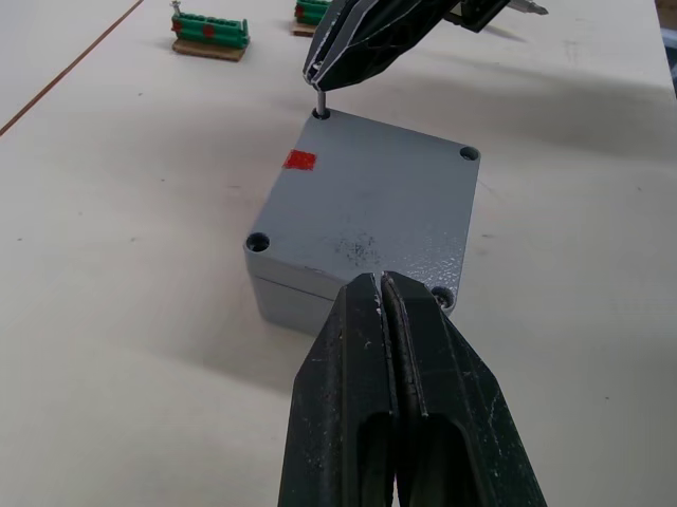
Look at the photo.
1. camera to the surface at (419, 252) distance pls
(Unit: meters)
0.14 m.
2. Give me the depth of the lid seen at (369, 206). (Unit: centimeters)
Roughly 15 cm.
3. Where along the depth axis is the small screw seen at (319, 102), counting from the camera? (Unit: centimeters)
It's roughly 17 cm from the lens.
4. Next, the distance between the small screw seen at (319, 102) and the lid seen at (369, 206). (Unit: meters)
0.05 m
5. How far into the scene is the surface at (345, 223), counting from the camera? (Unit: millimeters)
About 142 mm.
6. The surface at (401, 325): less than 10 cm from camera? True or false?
True.
